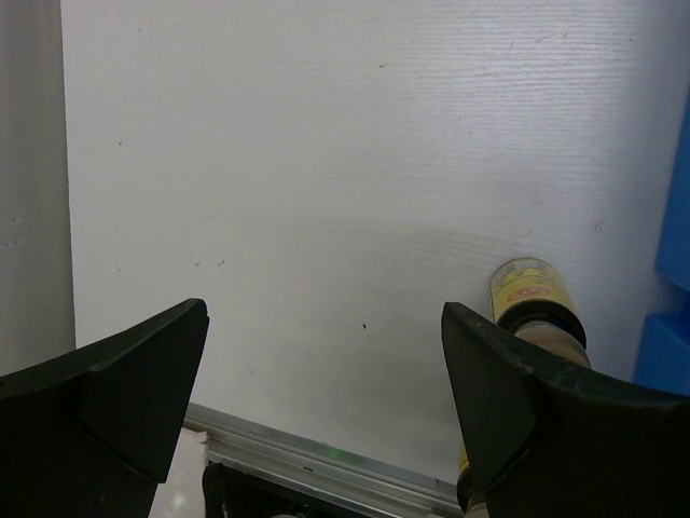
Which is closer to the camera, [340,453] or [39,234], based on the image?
[340,453]

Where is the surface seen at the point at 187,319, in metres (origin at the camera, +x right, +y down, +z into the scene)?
(-0.047, 0.018, 0.134)

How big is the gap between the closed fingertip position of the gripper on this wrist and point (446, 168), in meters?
0.173

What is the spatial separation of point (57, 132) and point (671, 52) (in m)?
0.490

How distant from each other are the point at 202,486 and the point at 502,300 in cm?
34.5

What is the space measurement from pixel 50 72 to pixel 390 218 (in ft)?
1.193

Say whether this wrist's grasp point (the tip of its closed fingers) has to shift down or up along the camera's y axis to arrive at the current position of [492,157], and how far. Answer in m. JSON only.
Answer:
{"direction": "up", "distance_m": 0.085}

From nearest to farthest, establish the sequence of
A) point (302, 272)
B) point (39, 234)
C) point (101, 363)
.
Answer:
point (101, 363) < point (302, 272) < point (39, 234)

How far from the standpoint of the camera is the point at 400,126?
0.943 ft

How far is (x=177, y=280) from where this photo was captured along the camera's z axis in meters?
0.378

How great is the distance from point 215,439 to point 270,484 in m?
0.067

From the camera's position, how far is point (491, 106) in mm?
265

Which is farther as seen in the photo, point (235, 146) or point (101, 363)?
point (235, 146)

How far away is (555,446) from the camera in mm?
70

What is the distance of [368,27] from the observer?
284 millimetres

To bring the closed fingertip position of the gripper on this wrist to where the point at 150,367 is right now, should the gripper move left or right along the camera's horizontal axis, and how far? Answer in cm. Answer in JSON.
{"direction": "left", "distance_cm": 4.2}

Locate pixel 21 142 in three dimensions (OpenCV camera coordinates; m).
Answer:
(-0.307, -0.117, 0.407)

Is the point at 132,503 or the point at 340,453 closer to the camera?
the point at 132,503

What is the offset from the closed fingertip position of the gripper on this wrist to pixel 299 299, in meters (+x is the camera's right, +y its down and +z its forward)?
(-0.025, 0.012, 0.188)

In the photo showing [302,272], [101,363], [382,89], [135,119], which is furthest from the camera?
[135,119]

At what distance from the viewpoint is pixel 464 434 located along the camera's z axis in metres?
0.122

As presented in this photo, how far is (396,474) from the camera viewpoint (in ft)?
1.099

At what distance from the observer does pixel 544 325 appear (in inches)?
6.25

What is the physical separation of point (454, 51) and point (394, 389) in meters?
0.238

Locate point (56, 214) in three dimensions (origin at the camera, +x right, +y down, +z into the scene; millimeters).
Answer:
(-291, -51, 435)

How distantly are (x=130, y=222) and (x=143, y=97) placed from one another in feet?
0.363

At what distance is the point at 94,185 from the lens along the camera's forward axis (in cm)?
39.6
